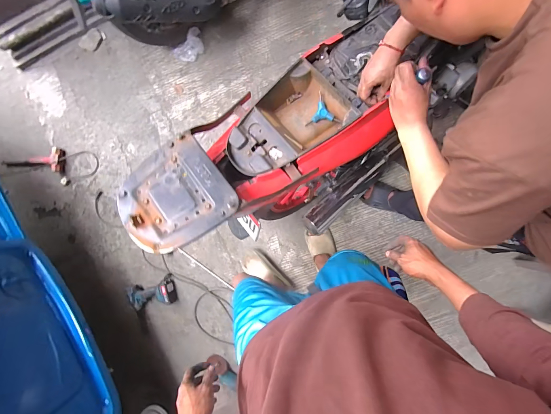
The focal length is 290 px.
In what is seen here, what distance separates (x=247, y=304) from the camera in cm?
73.5

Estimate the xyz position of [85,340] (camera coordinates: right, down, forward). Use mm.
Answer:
(-757, 531, 1171)

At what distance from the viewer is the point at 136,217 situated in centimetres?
62.2

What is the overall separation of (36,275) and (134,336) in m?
0.58

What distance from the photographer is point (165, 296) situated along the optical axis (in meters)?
1.43

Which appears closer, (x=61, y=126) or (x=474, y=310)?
(x=474, y=310)

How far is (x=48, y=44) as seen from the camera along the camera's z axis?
1.61 m

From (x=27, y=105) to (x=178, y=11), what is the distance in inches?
48.18

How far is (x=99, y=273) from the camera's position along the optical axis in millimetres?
1575

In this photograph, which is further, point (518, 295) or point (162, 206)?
point (518, 295)

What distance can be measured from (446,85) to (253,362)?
3.570 ft

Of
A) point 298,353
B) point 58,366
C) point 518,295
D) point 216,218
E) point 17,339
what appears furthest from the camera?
point 518,295

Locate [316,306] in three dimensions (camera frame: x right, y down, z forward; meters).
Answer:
(0.080, 0.194, 0.567)

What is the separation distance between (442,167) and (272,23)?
4.276ft

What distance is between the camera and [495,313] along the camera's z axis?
1.451ft

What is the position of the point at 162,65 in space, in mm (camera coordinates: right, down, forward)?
(-597, -750, 1537)

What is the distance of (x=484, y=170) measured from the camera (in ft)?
1.18

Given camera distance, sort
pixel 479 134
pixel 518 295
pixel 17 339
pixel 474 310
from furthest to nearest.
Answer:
pixel 518 295, pixel 17 339, pixel 474 310, pixel 479 134

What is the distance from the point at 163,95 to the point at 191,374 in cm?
137.5

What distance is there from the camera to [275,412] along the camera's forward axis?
320 mm

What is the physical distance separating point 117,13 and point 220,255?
1093 mm

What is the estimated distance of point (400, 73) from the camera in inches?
21.32

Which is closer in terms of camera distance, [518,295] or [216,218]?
[216,218]
